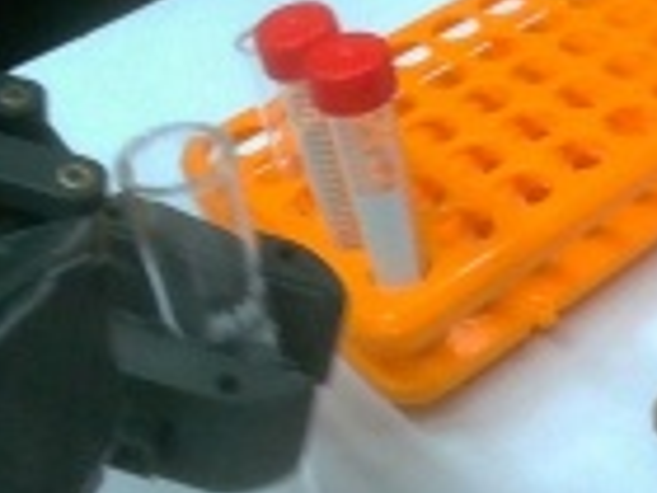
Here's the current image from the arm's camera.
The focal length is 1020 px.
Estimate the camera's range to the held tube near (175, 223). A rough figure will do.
Roughly 140mm from the viewpoint.
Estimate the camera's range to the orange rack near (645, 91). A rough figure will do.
Roughly 315mm from the viewpoint.
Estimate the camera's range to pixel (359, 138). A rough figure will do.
Roughly 241mm from the viewpoint.
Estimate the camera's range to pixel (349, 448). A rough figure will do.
Roughly 303mm from the viewpoint.
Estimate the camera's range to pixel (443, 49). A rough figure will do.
Roughly 362mm from the viewpoint.
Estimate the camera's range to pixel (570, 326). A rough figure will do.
Roughly 315mm from the viewpoint.
